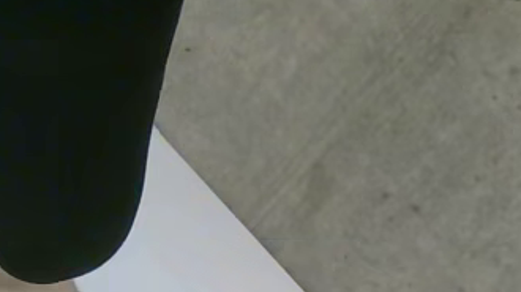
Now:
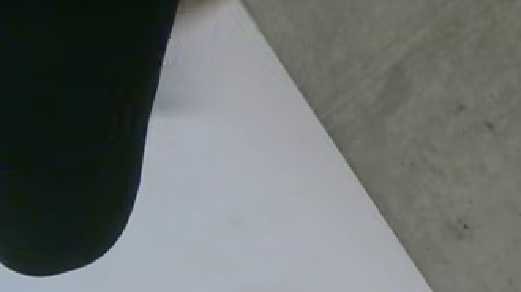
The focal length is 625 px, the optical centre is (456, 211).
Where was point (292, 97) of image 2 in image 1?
[216, 211]
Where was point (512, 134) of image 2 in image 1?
[439, 213]
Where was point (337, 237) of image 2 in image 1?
out of view
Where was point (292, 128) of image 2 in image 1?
[220, 243]
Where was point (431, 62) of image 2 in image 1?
[349, 156]
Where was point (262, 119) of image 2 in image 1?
[187, 239]
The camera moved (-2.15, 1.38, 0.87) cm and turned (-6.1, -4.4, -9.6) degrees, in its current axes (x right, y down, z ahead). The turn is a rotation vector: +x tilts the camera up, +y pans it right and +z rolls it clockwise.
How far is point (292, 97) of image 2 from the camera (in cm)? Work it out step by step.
Match in image 1: (216, 211)
Lens distortion: small
Corrected for the turn = (216, 211) rotated by (6.1, 4.4, 9.6) degrees = (276, 110)
Disparity in x = 276 - 292 = -16 px
Pixels from centre = 276 - 456 = -180 px
Depth = (focal length × move right - pixels from centre × move ahead) / disparity = (625 × (-2.15) - (-180) × 0.87) / (-16) = (-1343.75 - (-156.6)) / (-16) = -1187.15 / (-16) = 74.2 cm
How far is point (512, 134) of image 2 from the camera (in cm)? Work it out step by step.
Match in image 1: (439, 213)
Lens distortion: small
Corrected for the turn = (439, 213) rotated by (6.1, 4.4, 9.6) degrees = (492, 148)
Disparity in x = 492 - 512 = -20 px
Pixels from centre = 492 - 456 = 36 px
Depth = (focal length × move right - pixels from centre × move ahead) / disparity = (625 × (-2.15) - 36 × 0.87) / (-20) = (-1343.75 - 31.32) / (-20) = -1375.07 / (-20) = 68.8 cm
